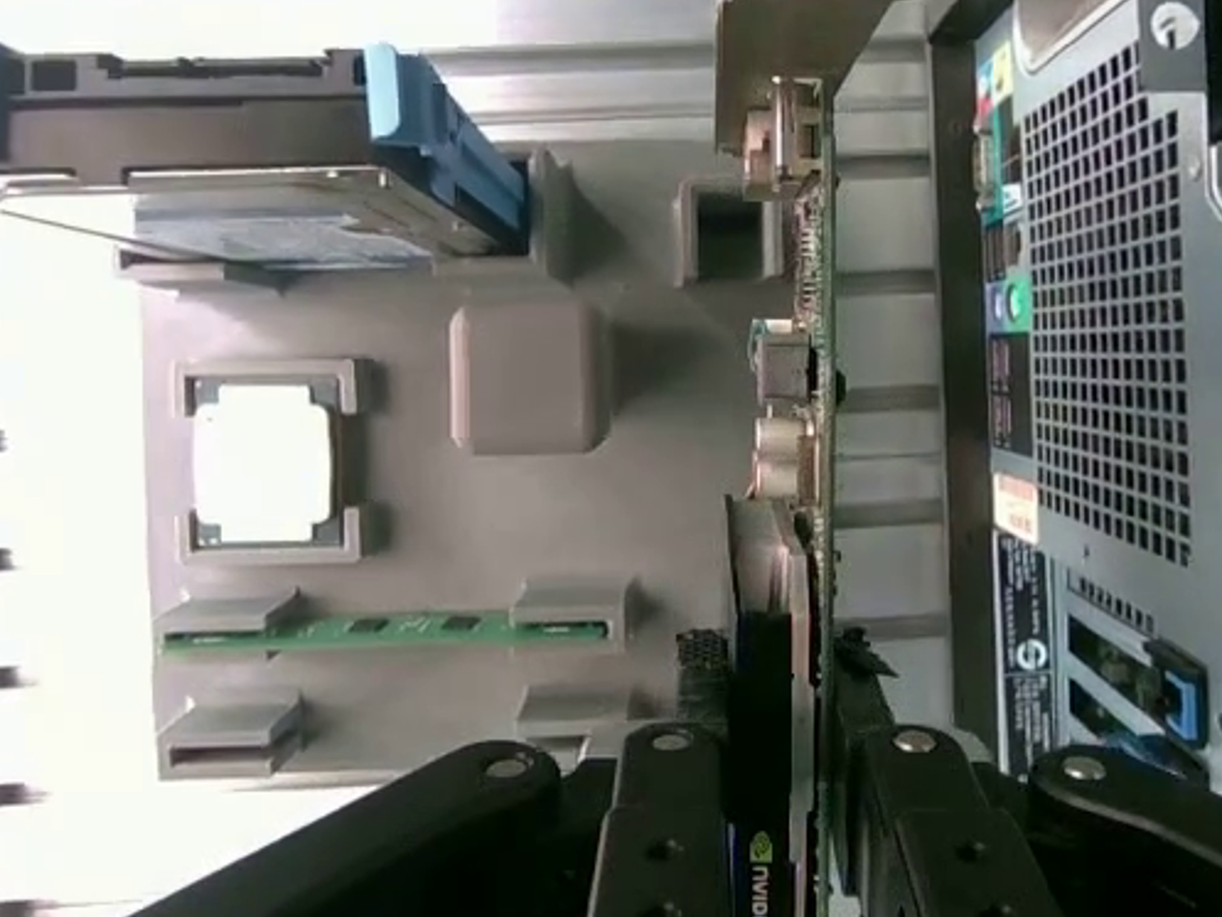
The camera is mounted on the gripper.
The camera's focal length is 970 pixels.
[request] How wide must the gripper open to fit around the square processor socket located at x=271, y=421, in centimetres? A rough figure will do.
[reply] Best guess: 5 centimetres.
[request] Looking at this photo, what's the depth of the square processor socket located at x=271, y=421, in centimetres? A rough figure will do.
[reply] Roughly 30 centimetres from the viewpoint.
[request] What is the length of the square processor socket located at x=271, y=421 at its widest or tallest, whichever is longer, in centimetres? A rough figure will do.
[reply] It comes to about 6 centimetres.
